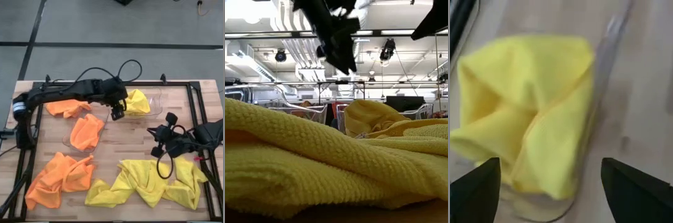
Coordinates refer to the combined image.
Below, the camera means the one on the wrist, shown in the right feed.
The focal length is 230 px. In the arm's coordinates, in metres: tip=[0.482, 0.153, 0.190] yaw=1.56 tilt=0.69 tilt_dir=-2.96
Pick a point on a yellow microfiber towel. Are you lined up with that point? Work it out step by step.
Yellow microfiber towel: at (523, 118)
Where the gripper would land if lowered vertically: (560, 184)
Gap right in the image ~ -0.035 m
Gap up in the image ~ 0.067 m
Image right, in the arm's axes = (cos(yaw), sin(yaw)) = (cos(1.56), sin(1.56)) = (0.011, 1.000)
Image up, in the arm's axes = (-sin(yaw), cos(yaw)) = (-1.000, 0.011)
Move = gap right * image right + gap up * image up = -0.035 * (0.011, 1.000) + 0.067 * (-1.000, 0.011) = (-0.067, -0.034) m
New position = tip + move = (0.482, 0.153) + (-0.067, -0.034) = (0.415, 0.119) m
Length of the move = sqrt((-0.067)**2 + (-0.034)**2) = 0.075 m
Lined up (within 0.02 m)? 0.075 >= 0.02, so no
